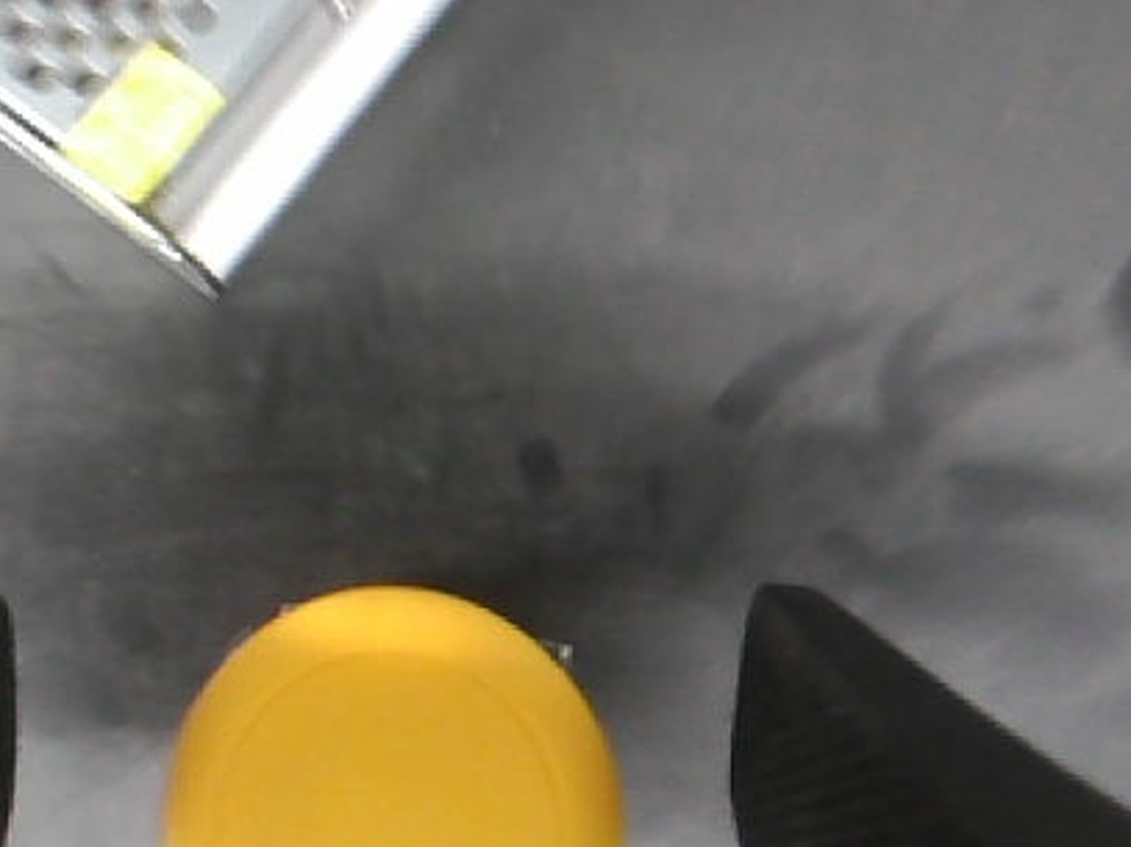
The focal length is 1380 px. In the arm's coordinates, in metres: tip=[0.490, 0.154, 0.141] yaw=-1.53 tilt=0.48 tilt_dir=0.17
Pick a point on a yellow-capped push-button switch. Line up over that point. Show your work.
Yellow-capped push-button switch: at (398, 812)
Where the gripper would land: (376, 692)
Gap right in the image ~ 0.003 m
Gap up in the image ~ -0.010 m
Image right, in the arm's axes = (cos(yaw), sin(yaw)) = (cos(-1.53), sin(-1.53)) = (0.041, -0.999)
Image up, in the arm's axes = (-sin(yaw), cos(yaw)) = (0.999, 0.041)
Move = gap right * image right + gap up * image up = 0.003 * (0.041, -0.999) + (-0.010) * (0.999, 0.041) = (-0.010, -0.003) m
Goal = tip + move = (0.490, 0.154) + (-0.010, -0.003) = (0.480, 0.151) m
Distance to move = sqrt((-0.010)**2 + (-0.003)**2) = 0.010 m
Lined up to begin with (within 0.02 m)? 0.010 < 0.02, so yes
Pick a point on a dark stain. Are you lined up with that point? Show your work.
Dark stain: at (757, 387)
Where the gripper would land: (376, 692)
Gap right in the image ~ 0.050 m
Gap up in the image ~ 0.033 m
Image right, in the arm's axes = (cos(yaw), sin(yaw)) = (cos(-1.53), sin(-1.53)) = (0.041, -0.999)
Image up, in the arm's axes = (-sin(yaw), cos(yaw)) = (0.999, 0.041)
Move = gap right * image right + gap up * image up = 0.050 * (0.041, -0.999) + 0.033 * (0.999, 0.041) = (0.035, -0.049) m
Goal = tip + move = (0.490, 0.154) + (0.035, -0.049) = (0.525, 0.105) m
Distance to move = sqrt(0.035**2 + (-0.049)**2) = 0.060 m
Lined up (within 0.02 m)? 0.060 >= 0.02, so no
